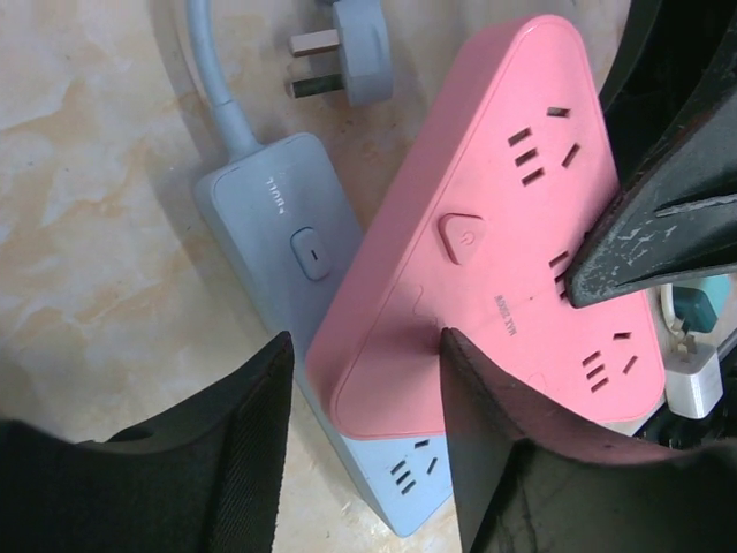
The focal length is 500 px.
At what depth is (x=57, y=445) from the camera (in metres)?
0.036

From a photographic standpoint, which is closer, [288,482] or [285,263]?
[285,263]

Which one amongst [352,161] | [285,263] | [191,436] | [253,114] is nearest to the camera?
[191,436]

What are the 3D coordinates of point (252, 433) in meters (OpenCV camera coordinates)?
(-0.020, 0.028, 0.088)

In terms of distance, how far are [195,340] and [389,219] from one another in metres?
0.088

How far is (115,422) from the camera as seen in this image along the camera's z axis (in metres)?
0.171

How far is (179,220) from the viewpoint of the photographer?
0.174 m

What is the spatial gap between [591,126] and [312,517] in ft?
0.632

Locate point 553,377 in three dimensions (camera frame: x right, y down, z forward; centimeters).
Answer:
(6.4, 3.5, 17.1)

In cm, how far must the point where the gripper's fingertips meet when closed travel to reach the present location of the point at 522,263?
5.3

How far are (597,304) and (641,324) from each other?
0.024 m

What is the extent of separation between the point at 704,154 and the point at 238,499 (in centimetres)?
15.3

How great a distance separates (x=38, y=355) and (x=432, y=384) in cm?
12.4

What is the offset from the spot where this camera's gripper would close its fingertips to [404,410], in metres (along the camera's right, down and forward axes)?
(0.011, 0.023, 0.006)

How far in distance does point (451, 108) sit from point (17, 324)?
14.6cm

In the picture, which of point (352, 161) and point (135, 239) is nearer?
point (135, 239)

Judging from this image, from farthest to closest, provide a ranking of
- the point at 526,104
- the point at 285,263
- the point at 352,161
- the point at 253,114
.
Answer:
the point at 352,161 > the point at 253,114 > the point at 285,263 > the point at 526,104

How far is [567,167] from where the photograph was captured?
0.149 m

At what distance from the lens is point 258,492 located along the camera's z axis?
0.304 feet

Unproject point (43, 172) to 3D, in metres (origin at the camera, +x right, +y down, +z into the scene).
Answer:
(-0.099, -0.032, 0.150)

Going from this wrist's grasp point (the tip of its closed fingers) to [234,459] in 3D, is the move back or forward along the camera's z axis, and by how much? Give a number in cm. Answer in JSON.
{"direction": "back", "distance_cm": 7.5}

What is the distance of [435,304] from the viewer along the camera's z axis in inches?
5.78

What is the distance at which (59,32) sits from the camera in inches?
5.84

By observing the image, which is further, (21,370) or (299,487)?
(299,487)

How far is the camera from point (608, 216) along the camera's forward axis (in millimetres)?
154

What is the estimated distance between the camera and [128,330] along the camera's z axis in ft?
0.556

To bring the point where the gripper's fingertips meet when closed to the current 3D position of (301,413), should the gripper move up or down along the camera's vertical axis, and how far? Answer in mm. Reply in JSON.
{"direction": "down", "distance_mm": 38}
